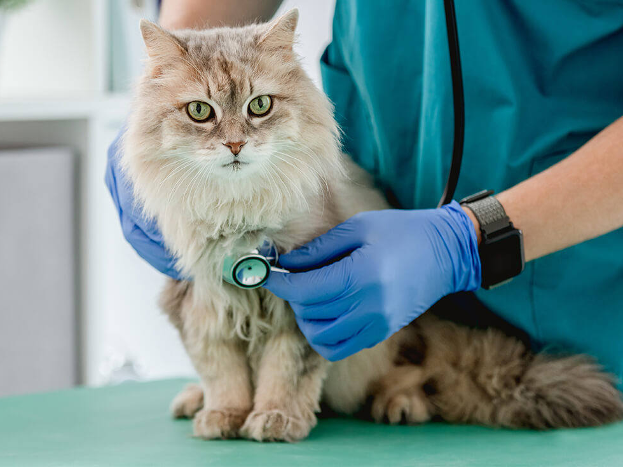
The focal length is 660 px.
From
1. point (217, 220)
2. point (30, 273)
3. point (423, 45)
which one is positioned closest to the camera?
point (217, 220)

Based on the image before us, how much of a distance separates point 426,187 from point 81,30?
64.1 inches

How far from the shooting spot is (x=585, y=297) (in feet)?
3.89

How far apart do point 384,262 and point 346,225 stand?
88 mm

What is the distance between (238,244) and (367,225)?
210 mm

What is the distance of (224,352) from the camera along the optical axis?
3.64ft

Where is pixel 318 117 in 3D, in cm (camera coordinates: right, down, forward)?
(1, -18, 105)

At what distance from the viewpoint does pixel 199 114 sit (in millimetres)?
992

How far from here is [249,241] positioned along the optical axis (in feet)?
3.36

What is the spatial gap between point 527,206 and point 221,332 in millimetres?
534

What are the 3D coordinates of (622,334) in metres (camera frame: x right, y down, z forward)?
(0.55, 0.18, 1.17)

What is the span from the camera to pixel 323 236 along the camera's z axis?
106 cm

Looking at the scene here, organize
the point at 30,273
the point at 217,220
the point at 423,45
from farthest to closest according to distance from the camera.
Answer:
1. the point at 30,273
2. the point at 423,45
3. the point at 217,220

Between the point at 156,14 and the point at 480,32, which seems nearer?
the point at 480,32

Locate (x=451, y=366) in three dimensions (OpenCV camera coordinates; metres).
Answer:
(0.26, 0.25, 1.22)

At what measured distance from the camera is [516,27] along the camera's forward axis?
117 cm

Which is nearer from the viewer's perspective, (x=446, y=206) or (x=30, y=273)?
(x=446, y=206)

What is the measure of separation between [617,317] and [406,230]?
433mm

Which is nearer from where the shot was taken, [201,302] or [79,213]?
[201,302]

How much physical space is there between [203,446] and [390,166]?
653 millimetres

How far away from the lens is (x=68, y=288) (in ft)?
7.34

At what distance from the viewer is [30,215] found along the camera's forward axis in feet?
7.05

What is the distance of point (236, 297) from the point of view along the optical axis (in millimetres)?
1058
